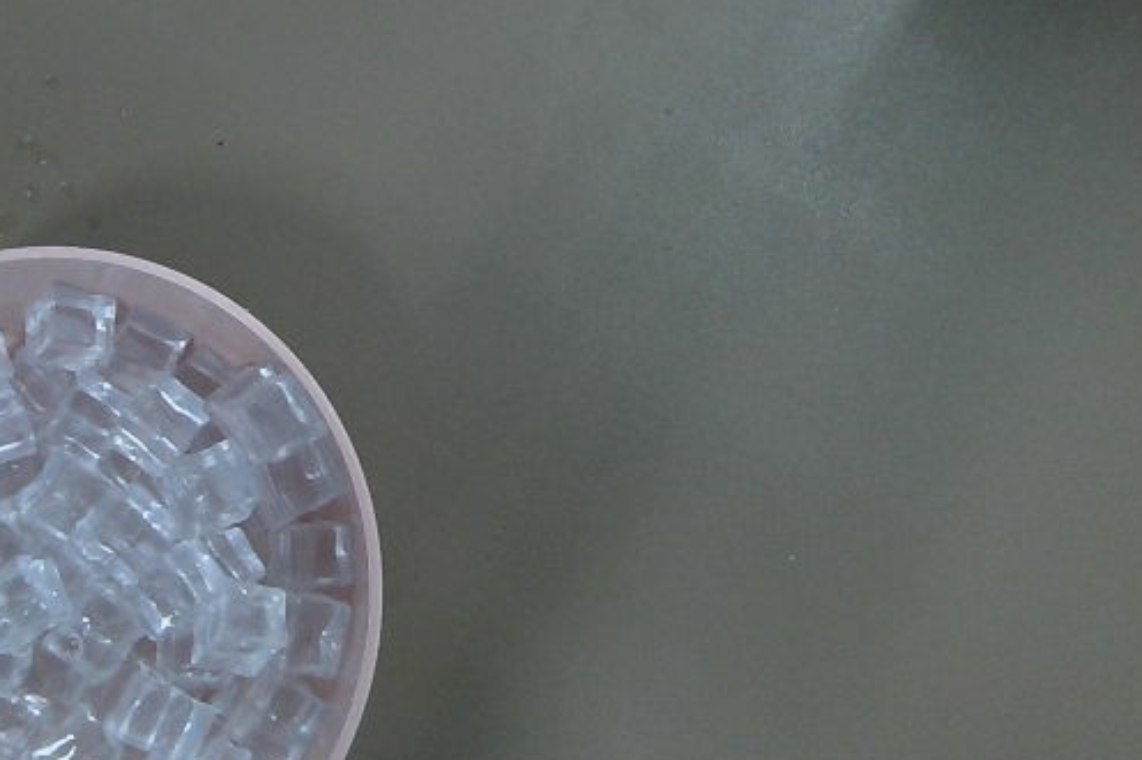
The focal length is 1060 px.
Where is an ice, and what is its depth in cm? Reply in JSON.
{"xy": [307, 553], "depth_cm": 33.4}
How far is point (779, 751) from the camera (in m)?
0.371
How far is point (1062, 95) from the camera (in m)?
0.398
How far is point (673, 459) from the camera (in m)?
0.387
